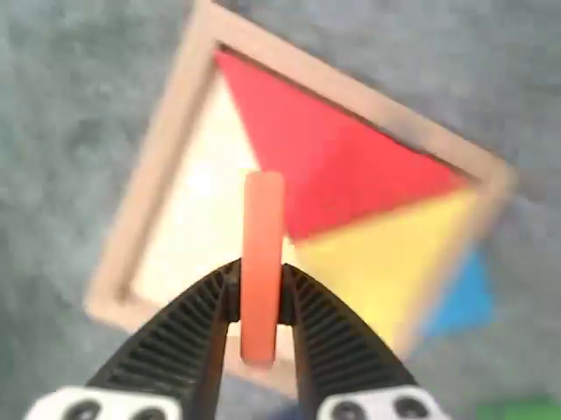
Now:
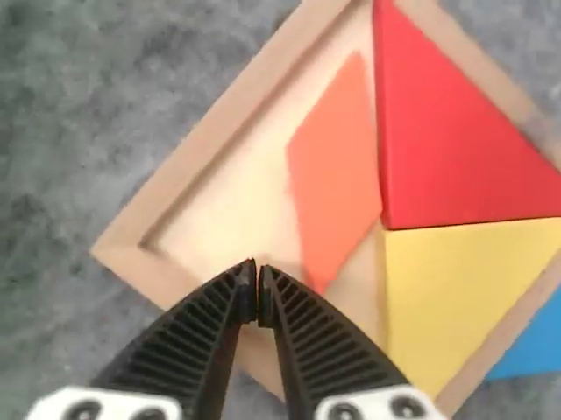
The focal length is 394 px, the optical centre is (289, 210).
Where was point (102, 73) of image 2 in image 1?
[47, 170]
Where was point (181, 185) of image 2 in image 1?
[129, 242]
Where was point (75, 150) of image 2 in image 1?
[50, 230]
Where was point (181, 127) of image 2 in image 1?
[118, 194]
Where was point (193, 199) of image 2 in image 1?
[144, 246]
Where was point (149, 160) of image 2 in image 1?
[102, 227]
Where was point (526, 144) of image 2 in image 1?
[395, 143]
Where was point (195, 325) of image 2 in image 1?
on the gripper
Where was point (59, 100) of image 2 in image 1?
[25, 198]
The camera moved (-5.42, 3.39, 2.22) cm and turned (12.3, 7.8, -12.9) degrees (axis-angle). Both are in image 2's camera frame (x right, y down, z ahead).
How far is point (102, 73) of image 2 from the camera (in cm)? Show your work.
In image 1: (47, 170)
Lens distortion: small
Corrected for the turn = (47, 170) rotated by (-12.3, -7.8, 12.9) degrees = (-22, 190)
Disparity in x = -22 - 102 = -124 px
Pixels from centre = -22 - 289 = -311 px
Depth = (focal length · move right - pixels from centre · move ahead) / disparity = (394 · (-5.42) - (-311) · 2.22) / (-124) = (-2135.48 - (-690.42)) / (-124) = -1445.06 / (-124) = 11.7 cm
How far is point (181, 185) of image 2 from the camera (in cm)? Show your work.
In image 1: (129, 242)
Lens distortion: small
Corrected for the turn = (129, 242) rotated by (-12.3, -7.8, 12.9) degrees = (42, 287)
Disparity in x = 42 - 181 = -139 px
Pixels from centre = 42 - 289 = -247 px
Depth = (focal length · move right - pixels from centre · move ahead) / disparity = (394 · (-5.42) - (-247) · 2.22) / (-139) = (-2135.48 - (-548.34)) / (-139) = -1587.14 / (-139) = 11.4 cm
